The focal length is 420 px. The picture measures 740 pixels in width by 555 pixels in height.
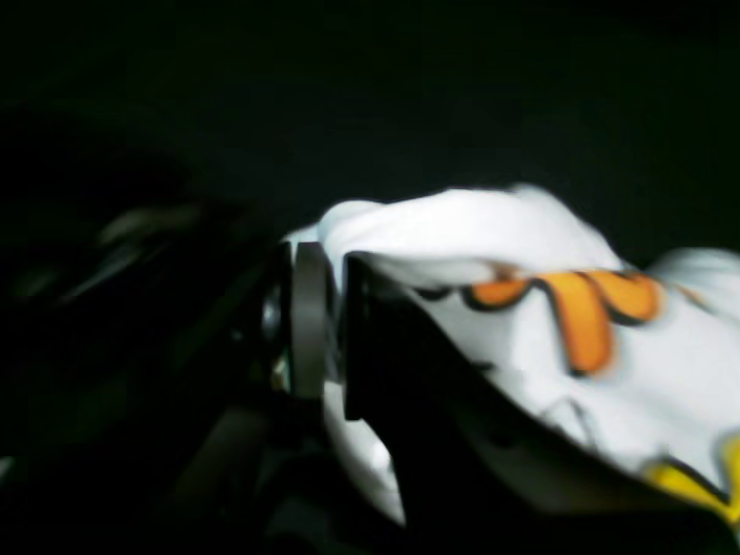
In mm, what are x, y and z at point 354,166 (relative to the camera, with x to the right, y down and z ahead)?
(-10, -67, 257)

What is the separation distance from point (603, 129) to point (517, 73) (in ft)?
0.21

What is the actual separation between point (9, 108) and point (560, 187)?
1.185ft

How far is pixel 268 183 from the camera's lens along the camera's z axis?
9.90 inches

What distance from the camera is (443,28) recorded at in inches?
11.63

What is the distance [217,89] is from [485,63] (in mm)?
177

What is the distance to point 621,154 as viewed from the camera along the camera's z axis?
0.27 meters

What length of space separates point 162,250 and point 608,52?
1.022 feet

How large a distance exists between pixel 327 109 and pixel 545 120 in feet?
0.45

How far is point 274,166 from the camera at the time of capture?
255 millimetres

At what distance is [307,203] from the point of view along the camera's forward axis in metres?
0.25

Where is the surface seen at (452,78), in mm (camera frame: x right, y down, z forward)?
(53, -130, 282)

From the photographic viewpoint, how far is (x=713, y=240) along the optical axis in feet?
0.82

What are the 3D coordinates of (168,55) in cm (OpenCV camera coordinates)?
(-14.0, -15.5, 27.9)

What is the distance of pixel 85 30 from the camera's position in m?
0.28

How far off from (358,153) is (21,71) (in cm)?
24.7

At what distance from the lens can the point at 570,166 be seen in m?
0.26

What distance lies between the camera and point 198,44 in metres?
0.28
